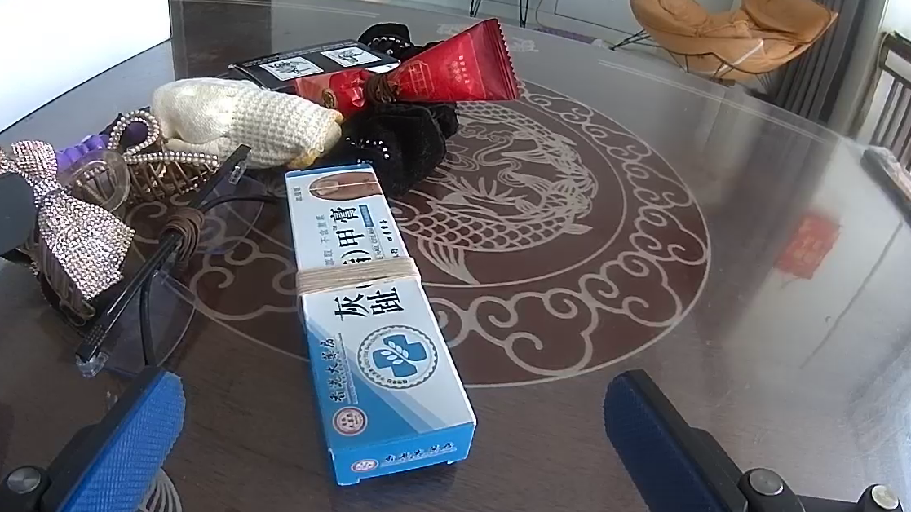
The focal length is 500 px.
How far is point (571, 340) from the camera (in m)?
0.191
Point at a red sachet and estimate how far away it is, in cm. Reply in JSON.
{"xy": [448, 68], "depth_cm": 25.4}
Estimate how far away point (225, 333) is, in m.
0.182
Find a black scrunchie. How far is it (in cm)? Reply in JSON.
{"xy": [407, 149], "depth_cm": 24.3}
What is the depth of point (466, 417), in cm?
12.9
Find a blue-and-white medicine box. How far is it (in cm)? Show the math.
Pixel: (382, 320)
Endpoints: (306, 333), (430, 304)
Size in pixels = √((430 - 306)² + (333 - 304)²) = 127 px
True size ≈ 4.1 cm
Distance from the camera = focal length · true size / size in pixels = 500 · 4.1 / 127 = 16.1 cm
